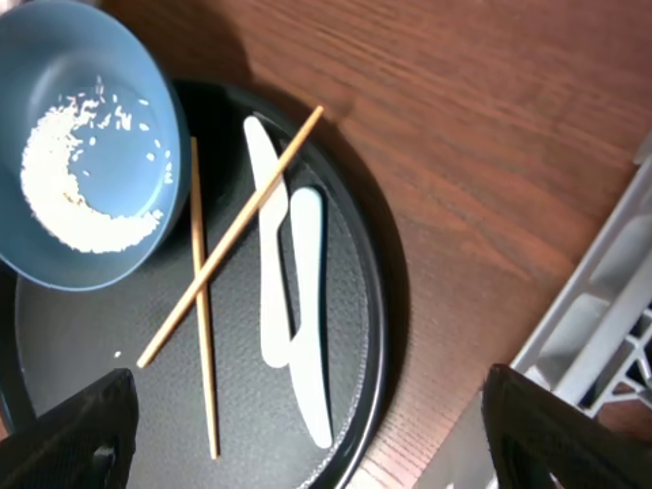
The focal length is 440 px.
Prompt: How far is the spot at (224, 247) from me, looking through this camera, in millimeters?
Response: 305 millimeters

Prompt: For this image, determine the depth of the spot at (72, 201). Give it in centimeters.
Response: 35.6 centimeters

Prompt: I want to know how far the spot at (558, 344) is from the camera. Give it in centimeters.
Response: 19.6 centimeters

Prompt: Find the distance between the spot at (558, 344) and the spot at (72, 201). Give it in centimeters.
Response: 35.9 centimeters

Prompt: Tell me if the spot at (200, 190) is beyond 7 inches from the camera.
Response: yes

